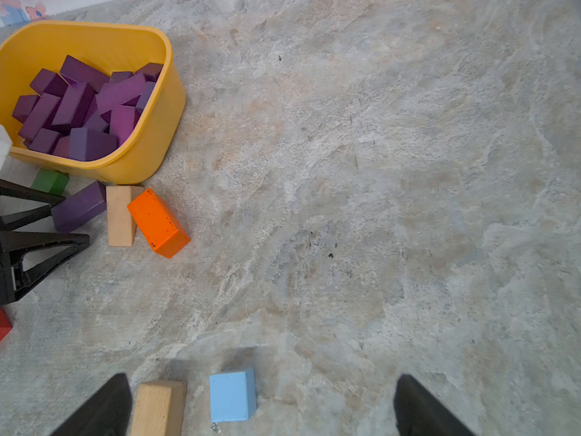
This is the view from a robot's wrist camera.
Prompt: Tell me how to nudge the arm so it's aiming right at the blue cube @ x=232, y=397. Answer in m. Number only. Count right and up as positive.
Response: (-0.031, -0.137)

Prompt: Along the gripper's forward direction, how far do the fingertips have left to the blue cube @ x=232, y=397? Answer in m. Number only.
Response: 0.092

